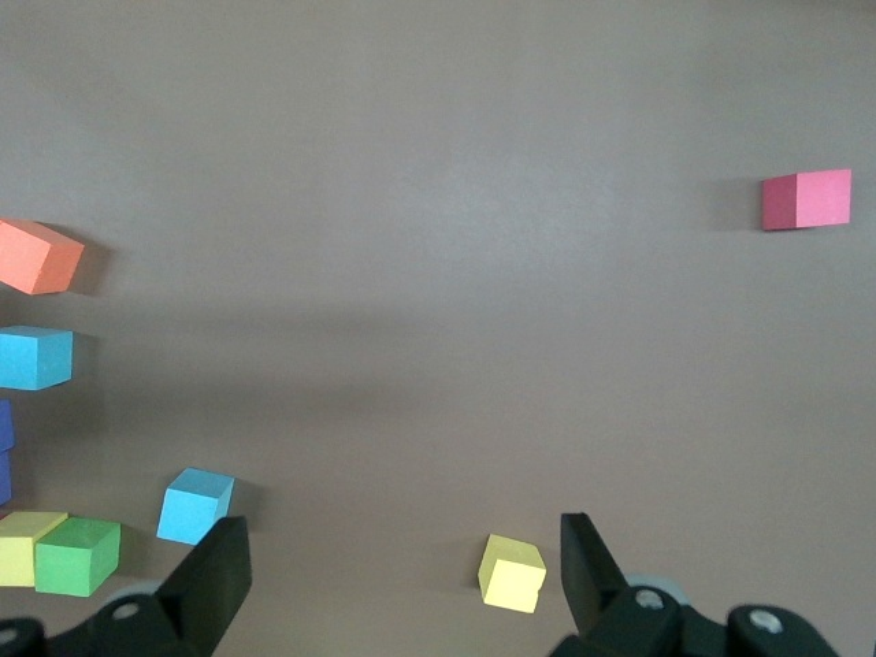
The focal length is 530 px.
Compared with the pink block near (810, 199), the yellow block near (22, 527) sits to the left in the photo.
The vertical direction in the picture that takes the yellow block near (22, 527) to the orange block near (37, 259) is up.
The translation of the light blue block near (199, 493) that puts it where the pink block near (810, 199) is, in camera coordinates, is 27 inches to the right, 13 inches up and 1 inch back.
Measured against the light blue block near (199, 493), the orange block near (37, 259) falls to the left in the image.
